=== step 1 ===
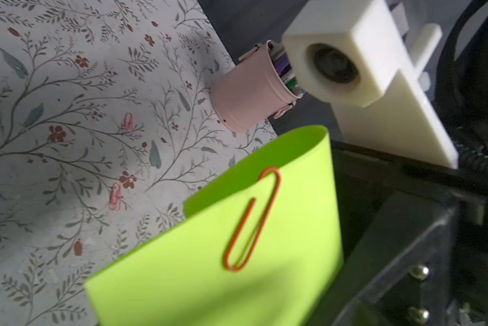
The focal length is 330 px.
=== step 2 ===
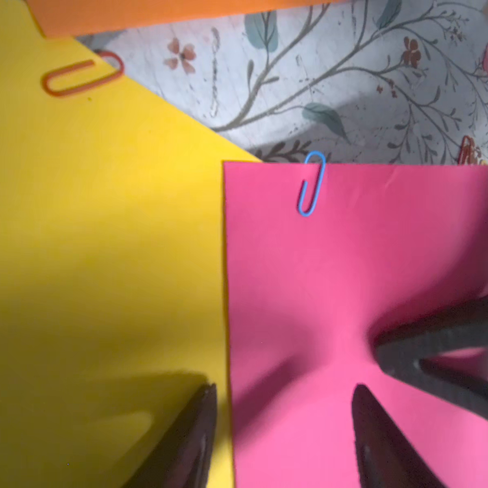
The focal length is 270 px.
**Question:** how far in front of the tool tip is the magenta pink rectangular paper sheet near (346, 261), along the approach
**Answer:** Around 1.3 inches forward.

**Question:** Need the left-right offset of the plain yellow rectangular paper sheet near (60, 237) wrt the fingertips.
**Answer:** 2.4 inches to the left or so.

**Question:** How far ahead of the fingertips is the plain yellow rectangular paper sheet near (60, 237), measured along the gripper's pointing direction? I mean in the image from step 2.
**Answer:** About 0.3 inches.

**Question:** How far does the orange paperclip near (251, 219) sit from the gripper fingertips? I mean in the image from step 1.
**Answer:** 1.2 inches in a straight line.

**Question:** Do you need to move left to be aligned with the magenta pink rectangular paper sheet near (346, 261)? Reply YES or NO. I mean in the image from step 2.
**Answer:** NO

